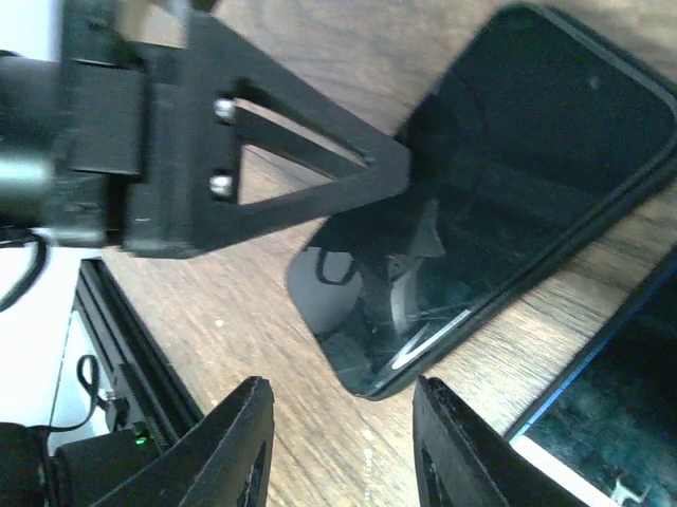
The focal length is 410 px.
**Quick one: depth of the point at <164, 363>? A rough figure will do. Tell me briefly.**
Estimated at 345 mm.

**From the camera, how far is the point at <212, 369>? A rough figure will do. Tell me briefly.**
288 mm from the camera.

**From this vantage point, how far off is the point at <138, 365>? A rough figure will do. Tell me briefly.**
Roughly 382 mm from the viewpoint.

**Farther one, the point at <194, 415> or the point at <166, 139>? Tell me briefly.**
The point at <194, 415> is the more distant one.

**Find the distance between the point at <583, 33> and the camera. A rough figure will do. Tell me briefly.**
The point at <583, 33> sits about 120 mm away.

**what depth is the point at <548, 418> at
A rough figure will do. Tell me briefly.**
Roughly 126 mm from the viewpoint.

